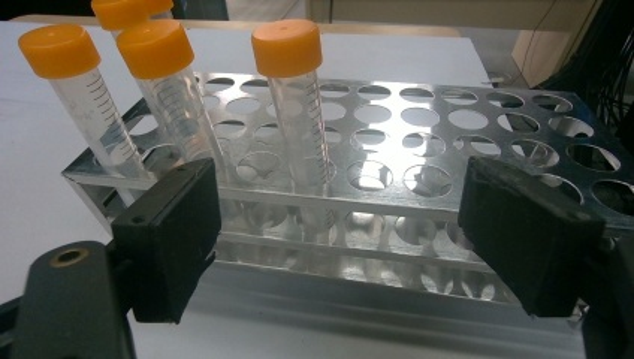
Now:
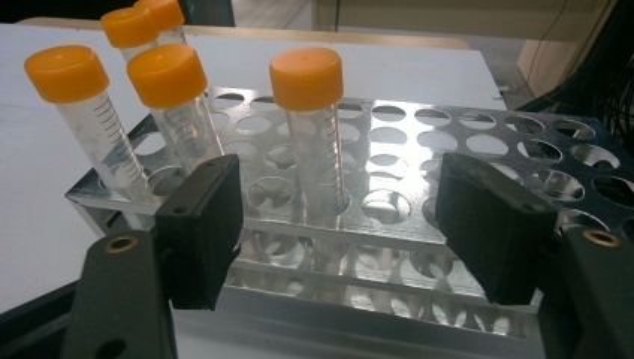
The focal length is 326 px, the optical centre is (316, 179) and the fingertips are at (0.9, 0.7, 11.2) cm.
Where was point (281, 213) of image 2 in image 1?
[269, 183]
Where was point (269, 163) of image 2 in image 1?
[259, 141]
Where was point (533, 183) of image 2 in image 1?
[511, 153]
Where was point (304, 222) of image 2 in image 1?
[291, 191]
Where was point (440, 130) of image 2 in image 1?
[424, 107]
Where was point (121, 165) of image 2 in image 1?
[115, 142]
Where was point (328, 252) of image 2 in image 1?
[316, 222]
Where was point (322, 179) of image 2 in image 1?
[307, 149]
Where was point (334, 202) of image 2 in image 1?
[319, 171]
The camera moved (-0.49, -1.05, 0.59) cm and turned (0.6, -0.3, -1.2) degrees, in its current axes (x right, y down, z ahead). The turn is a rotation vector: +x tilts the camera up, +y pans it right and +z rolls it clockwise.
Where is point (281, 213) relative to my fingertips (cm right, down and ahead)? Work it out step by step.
Same point in image 1: (269, 183)
Lens distortion: small
With the camera's turn undone = (269, 183) rotated by (-0.6, 0.3, 1.2) degrees = (271, 185)
Shift in y = 185 − 213 = -28 px
Pixels from centre = 185 − 179 = 6 px
Depth = (focal length × move down − pixels from centre × move ahead) / shift = (326 × (-1.05) − 6 × 0.59) / (-28) = (-342.3 − 3.54) / (-28) = -345.84 / (-28) = 12.4 cm
Right of the camera = (x − centre x) × depth / focal length = (281 − 316) × 12.4 / 326 = -1.3 cm
Down from the camera = (y − centre y) × depth / focal length = (213 − 179) × 12.4 / 326 = 1.3 cm
From the fingertips = (right, down, depth) − fingertips = (-1.3, 1.3, 12.4) − (0.9, 0.7, 11.2) = (-2.2, 0.6, 1.2) cm
Would the fingertips close on that exact spot? maybe
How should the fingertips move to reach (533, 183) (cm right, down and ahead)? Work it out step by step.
Same point in image 1: (511, 153)
Lens distortion: small
With the camera's turn undone = (511, 153) rotated by (-0.6, 0.3, 1.2) degrees = (514, 160)
Shift in y = 160 − 183 = -23 px
Pixels from centre = 160 − 179 = -19 px
Depth = (focal length × move down − pixels from centre × move ahead) / shift = (326 × (-1.05) − (-19) × 0.59) / (-23) = (-342.3 − (-11.21)) / (-23) = -331.09 / (-23) = 14.4 cm
Right of the camera = (x − centre x) × depth / focal length = (533 − 316) × 14.4 / 326 = 9.6 cm
Down from the camera = (y − centre y) × depth / focal length = (183 − 179) × 14.4 / 326 = 0.2 cm
From the fingertips = (right, down, depth) − fingertips = (9.6, 0.2, 14.4) − (0.9, 0.7, 11.2) = (8.7, -0.5, 3.2) cm
Would the fingertips close on that exact spot? no
